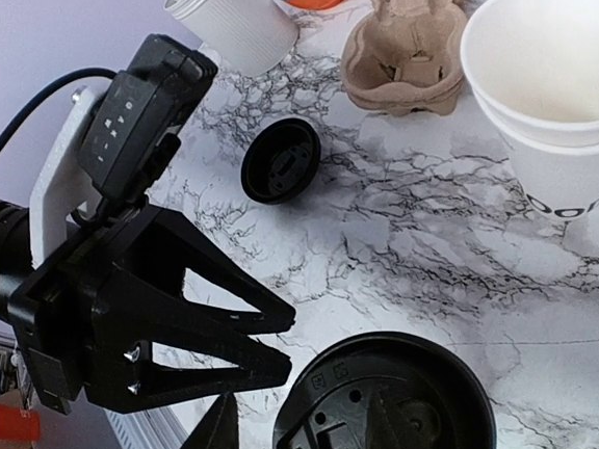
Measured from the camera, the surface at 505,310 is 19.6 cm away.
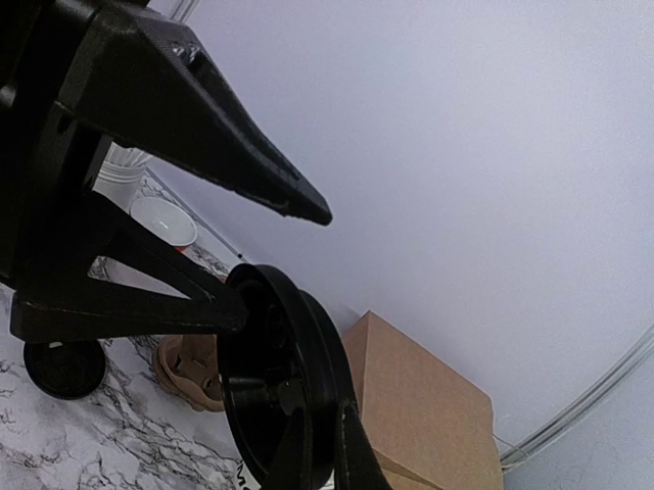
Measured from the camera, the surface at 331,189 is 62.7 cm away.
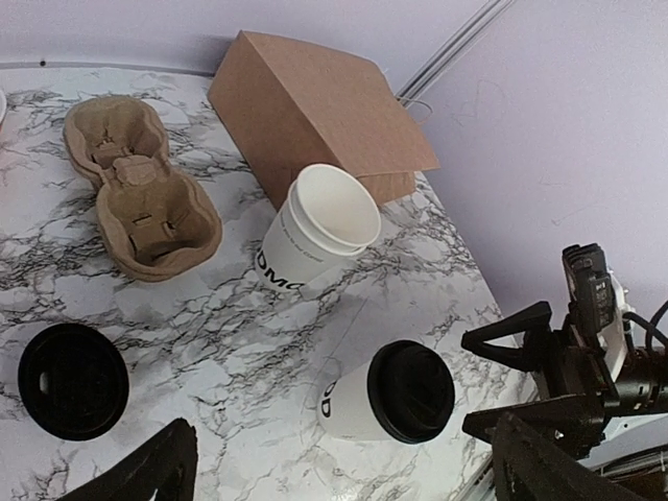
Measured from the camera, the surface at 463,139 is 73.3 cm away.
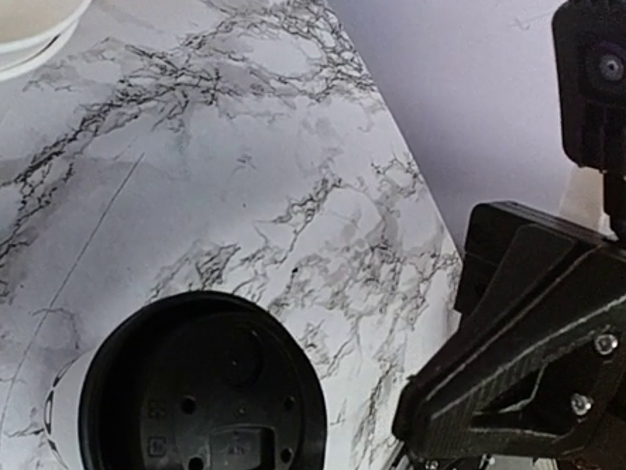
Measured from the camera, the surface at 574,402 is 12.1 cm away.
